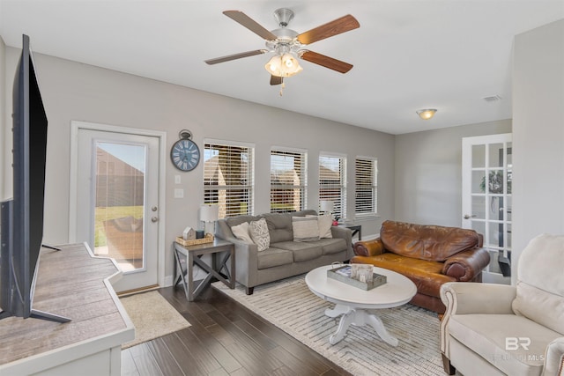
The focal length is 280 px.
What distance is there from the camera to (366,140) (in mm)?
6641

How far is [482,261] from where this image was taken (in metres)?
3.04

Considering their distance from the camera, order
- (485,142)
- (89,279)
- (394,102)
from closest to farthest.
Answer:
(89,279) < (485,142) < (394,102)

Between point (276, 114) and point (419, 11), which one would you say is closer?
point (419, 11)

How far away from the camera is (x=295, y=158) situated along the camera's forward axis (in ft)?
17.3

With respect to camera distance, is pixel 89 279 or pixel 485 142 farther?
pixel 485 142

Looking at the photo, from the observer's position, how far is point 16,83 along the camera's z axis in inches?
31.6

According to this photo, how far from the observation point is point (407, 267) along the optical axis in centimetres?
310

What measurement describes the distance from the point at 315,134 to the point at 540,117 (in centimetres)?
356

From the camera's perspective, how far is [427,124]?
608cm

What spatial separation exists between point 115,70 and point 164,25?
135 cm

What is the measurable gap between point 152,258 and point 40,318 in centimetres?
294

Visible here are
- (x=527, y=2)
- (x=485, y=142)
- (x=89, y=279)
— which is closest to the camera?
(x=89, y=279)

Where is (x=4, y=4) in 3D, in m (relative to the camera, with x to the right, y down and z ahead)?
(-2.09, -1.39, 2.11)

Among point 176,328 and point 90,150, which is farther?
point 90,150

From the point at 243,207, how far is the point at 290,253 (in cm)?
122

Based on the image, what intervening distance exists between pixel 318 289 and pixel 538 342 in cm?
140

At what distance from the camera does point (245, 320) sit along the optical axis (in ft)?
9.15

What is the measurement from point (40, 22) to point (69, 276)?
2.28 m

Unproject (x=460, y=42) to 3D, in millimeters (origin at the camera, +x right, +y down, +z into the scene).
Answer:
(1679, -1368, 2623)

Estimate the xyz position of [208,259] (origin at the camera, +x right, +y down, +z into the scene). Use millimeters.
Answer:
(-1059, 1027, 4012)

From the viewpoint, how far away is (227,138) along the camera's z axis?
427 centimetres

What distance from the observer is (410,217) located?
23.1ft
